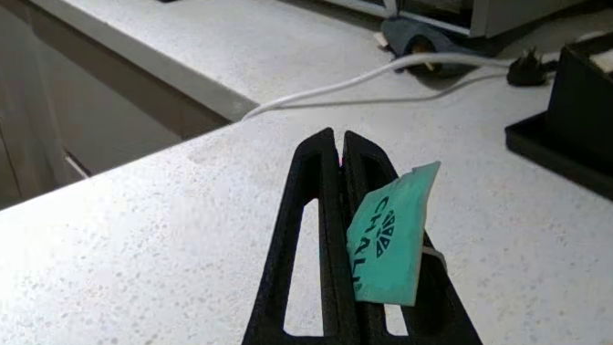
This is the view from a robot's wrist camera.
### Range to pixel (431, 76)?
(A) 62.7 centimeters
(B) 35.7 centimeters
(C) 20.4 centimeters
A

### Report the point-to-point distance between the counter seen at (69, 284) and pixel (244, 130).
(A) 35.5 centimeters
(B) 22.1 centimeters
B

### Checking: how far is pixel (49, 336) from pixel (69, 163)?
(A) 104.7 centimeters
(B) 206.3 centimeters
A

